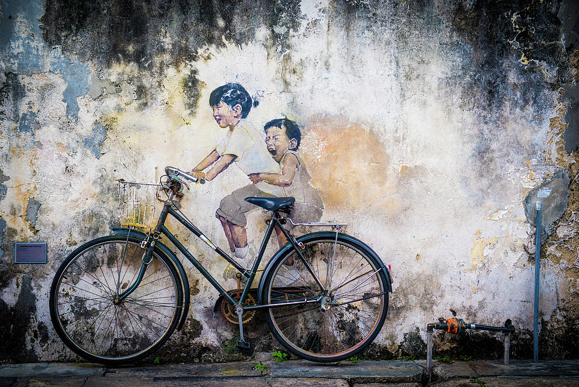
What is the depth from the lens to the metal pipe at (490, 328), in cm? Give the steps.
Edges: (467, 327), (514, 329)
Real size across the view ≈ 39.0 cm
Apparent size = √((514 − 467)² + (329 − 327)²) = 47 px
Focal length ≈ 420 px
Distance = focal length × real size / apparent size = 420 × 39.0 / 47 = 348.5 cm
